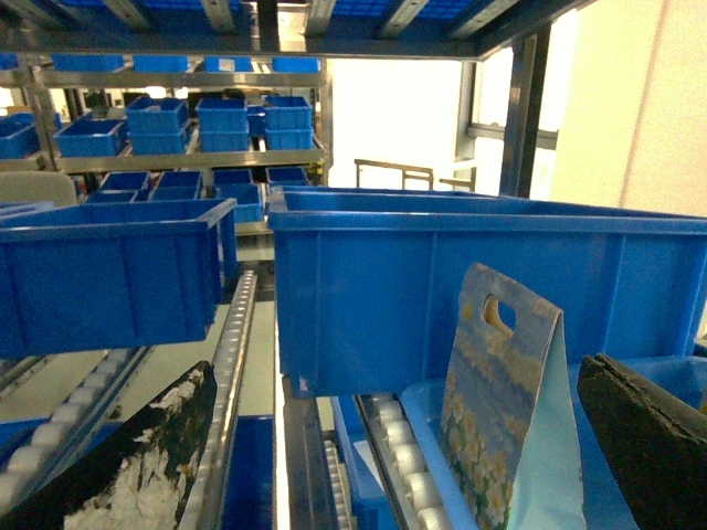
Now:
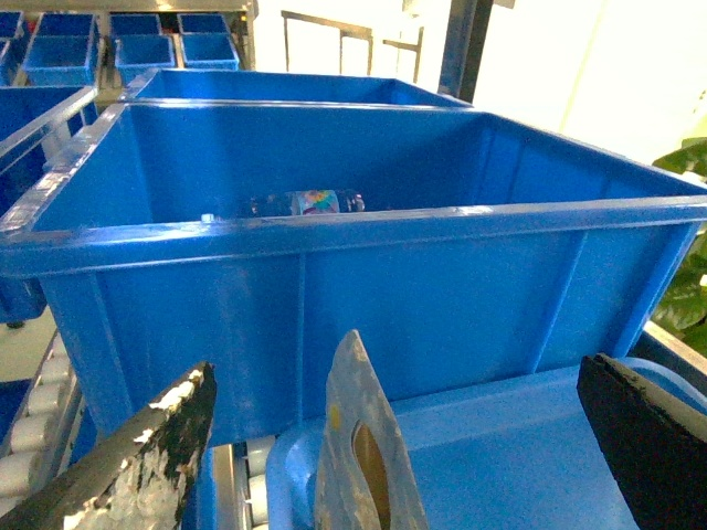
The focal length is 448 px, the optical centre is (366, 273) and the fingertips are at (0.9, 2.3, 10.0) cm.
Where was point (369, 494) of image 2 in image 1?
[497, 331]
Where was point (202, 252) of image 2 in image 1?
[379, 225]
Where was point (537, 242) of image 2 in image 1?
[590, 242]
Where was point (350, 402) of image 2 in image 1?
[479, 291]
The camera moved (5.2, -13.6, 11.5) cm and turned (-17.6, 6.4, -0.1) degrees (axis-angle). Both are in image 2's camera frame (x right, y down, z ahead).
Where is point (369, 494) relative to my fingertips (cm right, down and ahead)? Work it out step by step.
Same point in image 1: (497, 331)
Lens distortion: small
With the camera's turn undone = (497, 331) rotated by (17.6, -6.4, 0.1) degrees = (445, 193)
Shift in y = 193 - 494 = -301 px
Pixels from centre = 193 - 273 = -80 px
Depth = (focal length * move down - pixels from centre * move ahead) / shift = (448 * (-13.6) - (-80) * 11.5) / (-301) = (-6092.8 - (-920)) / (-301) = -5172.8 / (-301) = 17.2 cm
Right of the camera = (x - centre x) * depth / focal length = (369 - 366) * 17.2 / 448 = 0.1 cm
Down from the camera = (y - centre y) * depth / focal length = (494 - 273) * 17.2 / 448 = 8.5 cm
From the fingertips = (right, down, depth) - fingertips = (0.1, 8.5, 17.2) - (0.9, 2.3, 10.0) = (-0.8, 6.2, 7.2) cm
If I closed now, would that point be between the fingertips? no
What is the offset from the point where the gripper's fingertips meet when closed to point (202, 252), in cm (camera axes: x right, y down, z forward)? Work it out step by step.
Same point in image 1: (379, 225)
Lens distortion: small
With the camera's turn undone = (379, 225) rotated by (17.6, -6.4, 0.1) degrees = (328, 76)
Shift in y = 76 - 252 = -176 px
Pixels from centre = 76 - 273 = -197 px
Depth = (focal length * move down - pixels from centre * move ahead) / shift = (448 * (-13.6) - (-197) * 11.5) / (-176) = (-6092.8 - (-2265.5)) / (-176) = -3827.3 / (-176) = 21.7 cm
Right of the camera = (x - centre x) * depth / focal length = (202 - 366) * 21.7 / 448 = -7.9 cm
Down from the camera = (y - centre y) * depth / focal length = (252 - 273) * 21.7 / 448 = -1.0 cm
From the fingertips = (right, down, depth) - fingertips = (-7.9, -1.0, 21.7) - (0.9, 2.3, 10.0) = (-8.8, -3.3, 11.7) cm
If I closed now, would that point be between the fingertips? no
